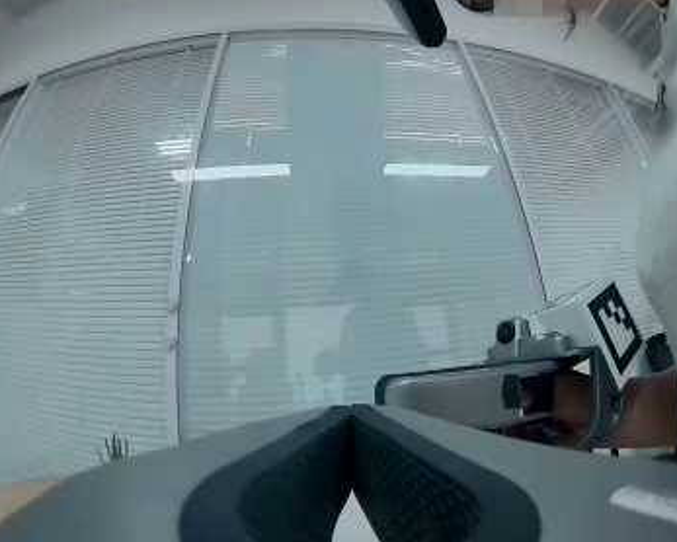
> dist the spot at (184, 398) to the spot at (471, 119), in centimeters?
133.0 centimeters
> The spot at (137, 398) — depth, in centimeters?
67.1 centimeters
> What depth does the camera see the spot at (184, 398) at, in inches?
27.1 inches
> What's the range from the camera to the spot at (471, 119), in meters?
0.996 meters
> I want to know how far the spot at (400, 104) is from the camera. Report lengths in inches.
39.1 inches
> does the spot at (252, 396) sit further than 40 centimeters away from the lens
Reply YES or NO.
YES
